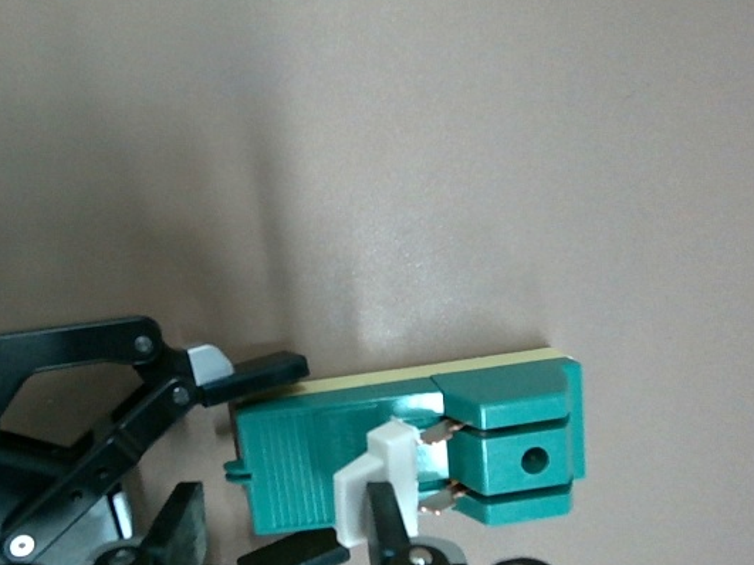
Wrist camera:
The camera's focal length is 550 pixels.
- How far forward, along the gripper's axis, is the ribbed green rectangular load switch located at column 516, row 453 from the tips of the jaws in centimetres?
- about 0.7cm
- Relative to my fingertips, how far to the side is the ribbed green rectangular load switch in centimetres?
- right 7.3cm
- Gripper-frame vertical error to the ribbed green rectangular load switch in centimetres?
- up 1.8cm
